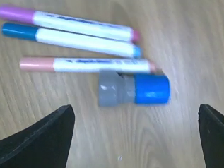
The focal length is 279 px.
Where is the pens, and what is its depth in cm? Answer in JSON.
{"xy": [70, 39], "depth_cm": 24.6}
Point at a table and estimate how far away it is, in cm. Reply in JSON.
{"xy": [215, 10], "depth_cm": 26.2}
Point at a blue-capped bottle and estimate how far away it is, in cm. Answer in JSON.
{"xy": [133, 89], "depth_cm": 24.3}
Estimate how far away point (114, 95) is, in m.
0.238
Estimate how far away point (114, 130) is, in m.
0.278
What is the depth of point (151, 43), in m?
0.263
